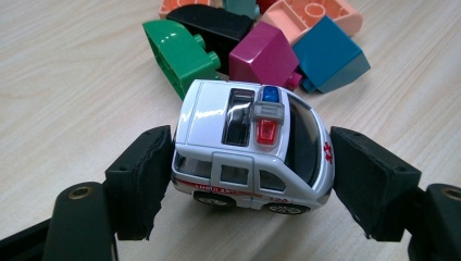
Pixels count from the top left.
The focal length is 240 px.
(1) For a 2 centimetres opening, is the small white toy car narrow enough? Write 1 for yes and 0 for no.
Solution: 0
(2) For this image, determine the depth of the small white toy car. Give it in centimetres. No need to be exact. Write numbers in words.
Solution: seven centimetres
